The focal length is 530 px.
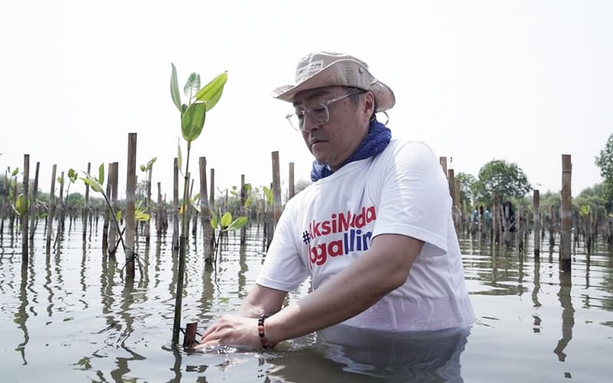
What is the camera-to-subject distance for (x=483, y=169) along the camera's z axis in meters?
54.6

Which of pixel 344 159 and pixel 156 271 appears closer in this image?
pixel 344 159

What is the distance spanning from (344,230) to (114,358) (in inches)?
45.2

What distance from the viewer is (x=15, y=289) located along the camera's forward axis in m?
5.02

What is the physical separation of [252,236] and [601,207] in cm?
3451

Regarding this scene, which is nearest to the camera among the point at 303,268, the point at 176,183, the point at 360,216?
the point at 360,216

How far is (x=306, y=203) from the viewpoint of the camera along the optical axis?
95.7 inches

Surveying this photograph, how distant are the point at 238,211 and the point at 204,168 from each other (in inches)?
504

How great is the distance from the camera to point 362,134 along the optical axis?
2.27 metres

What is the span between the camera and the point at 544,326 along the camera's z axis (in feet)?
10.9

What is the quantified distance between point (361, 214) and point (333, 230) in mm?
152

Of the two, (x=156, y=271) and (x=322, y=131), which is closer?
(x=322, y=131)

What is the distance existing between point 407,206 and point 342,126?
536mm

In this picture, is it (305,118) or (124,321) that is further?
(124,321)

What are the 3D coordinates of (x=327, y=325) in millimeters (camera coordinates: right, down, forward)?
(75, 476, 1874)

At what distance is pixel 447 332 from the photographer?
222 centimetres

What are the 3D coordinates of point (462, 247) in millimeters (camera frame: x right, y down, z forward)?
(4268, 1521, 14492)

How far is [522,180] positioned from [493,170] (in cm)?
348

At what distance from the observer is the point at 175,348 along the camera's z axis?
2.42 m

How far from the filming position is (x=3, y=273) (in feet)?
20.7

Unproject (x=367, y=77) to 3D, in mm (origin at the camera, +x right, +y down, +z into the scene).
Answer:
(256, -478, 2225)

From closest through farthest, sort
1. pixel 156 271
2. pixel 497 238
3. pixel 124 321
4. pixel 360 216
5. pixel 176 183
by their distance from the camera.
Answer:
pixel 360 216, pixel 124 321, pixel 156 271, pixel 176 183, pixel 497 238

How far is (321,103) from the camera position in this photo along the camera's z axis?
2.19m
